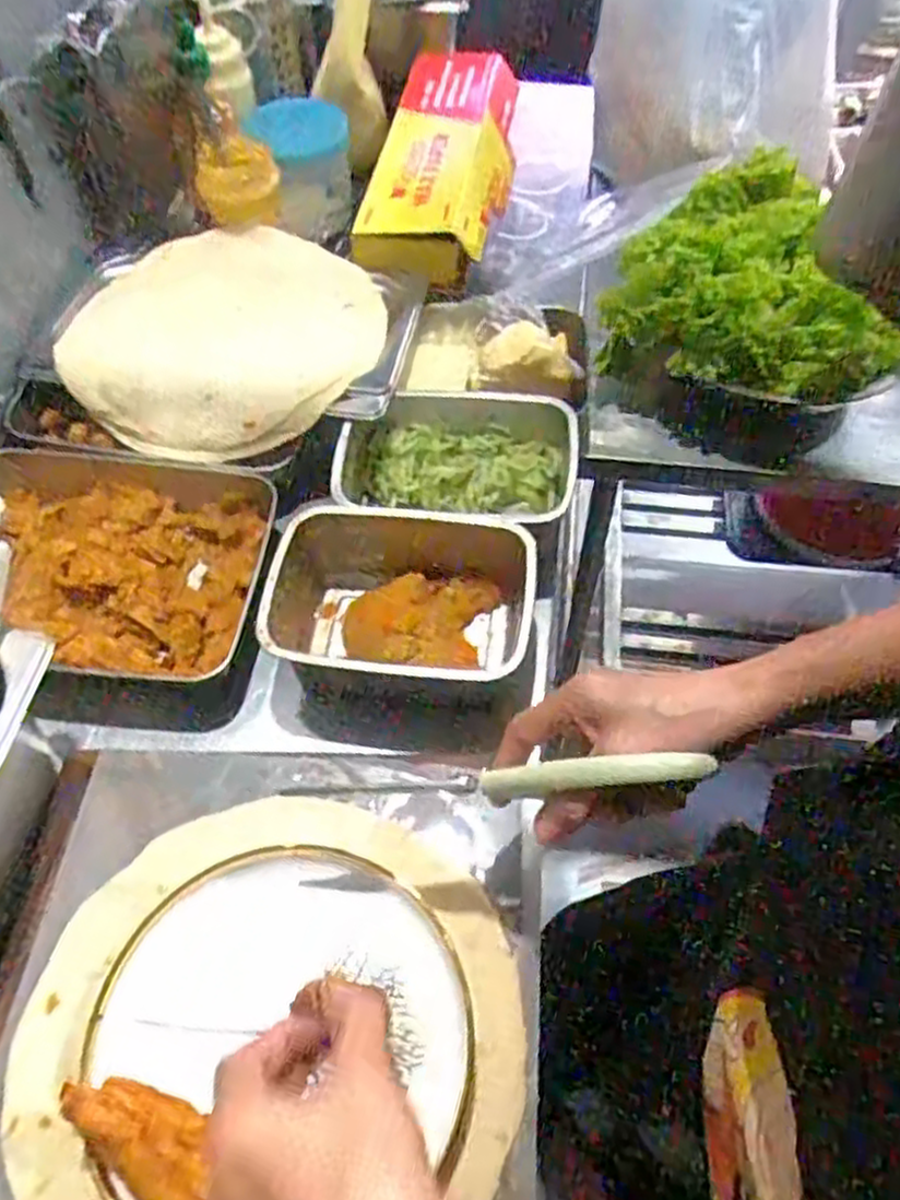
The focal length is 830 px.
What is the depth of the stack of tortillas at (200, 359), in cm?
73.2
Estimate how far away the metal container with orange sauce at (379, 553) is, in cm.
61.4
